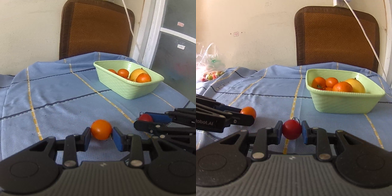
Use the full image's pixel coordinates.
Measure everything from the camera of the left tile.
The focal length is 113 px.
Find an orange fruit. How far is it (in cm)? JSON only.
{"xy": [101, 129], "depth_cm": 13.7}
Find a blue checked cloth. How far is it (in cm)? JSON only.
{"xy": [47, 90], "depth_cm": 24.8}
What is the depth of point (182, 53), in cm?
38.2
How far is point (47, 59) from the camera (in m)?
0.372
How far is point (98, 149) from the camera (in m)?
0.145
